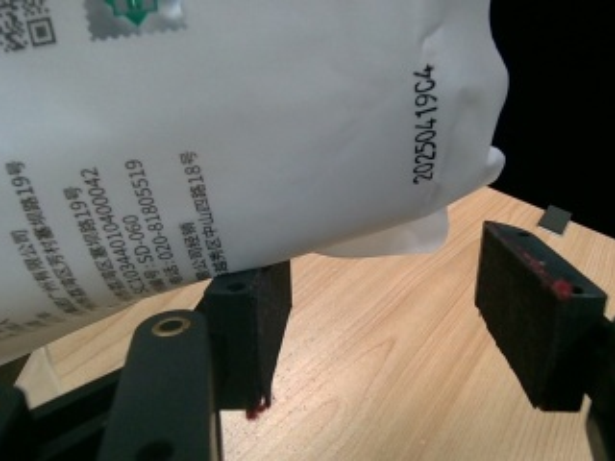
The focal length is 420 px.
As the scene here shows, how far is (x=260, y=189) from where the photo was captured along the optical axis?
7.0cm

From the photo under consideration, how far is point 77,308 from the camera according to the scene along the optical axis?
0.264 ft

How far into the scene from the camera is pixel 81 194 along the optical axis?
6.6 cm

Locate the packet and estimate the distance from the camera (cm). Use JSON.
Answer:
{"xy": [227, 135], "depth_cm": 6.5}

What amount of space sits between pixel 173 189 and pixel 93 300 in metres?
0.028

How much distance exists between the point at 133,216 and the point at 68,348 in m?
0.219

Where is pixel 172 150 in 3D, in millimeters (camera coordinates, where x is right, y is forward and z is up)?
(-20, 65, 12)

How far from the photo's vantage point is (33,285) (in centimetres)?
7.4

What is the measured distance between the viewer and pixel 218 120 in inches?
2.51

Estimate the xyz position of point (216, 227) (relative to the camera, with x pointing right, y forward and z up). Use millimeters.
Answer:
(-15, 73, 1)

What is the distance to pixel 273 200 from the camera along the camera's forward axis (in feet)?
0.235

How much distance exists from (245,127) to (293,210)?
1.6cm

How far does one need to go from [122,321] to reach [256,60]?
10.13 inches

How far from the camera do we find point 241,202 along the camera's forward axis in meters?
0.071

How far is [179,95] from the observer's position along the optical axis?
0.062 meters
